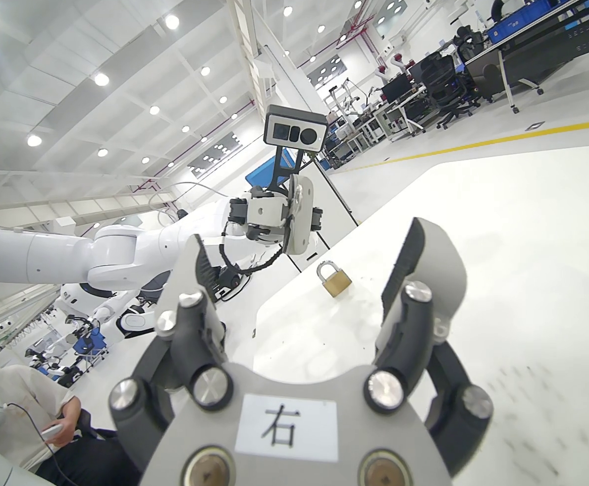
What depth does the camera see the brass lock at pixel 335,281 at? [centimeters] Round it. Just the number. 42
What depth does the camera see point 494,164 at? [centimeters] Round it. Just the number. 41
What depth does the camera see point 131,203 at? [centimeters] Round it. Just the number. 616
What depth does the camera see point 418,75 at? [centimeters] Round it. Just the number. 372
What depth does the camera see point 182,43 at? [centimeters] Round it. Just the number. 378
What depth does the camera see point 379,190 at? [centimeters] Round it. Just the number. 307
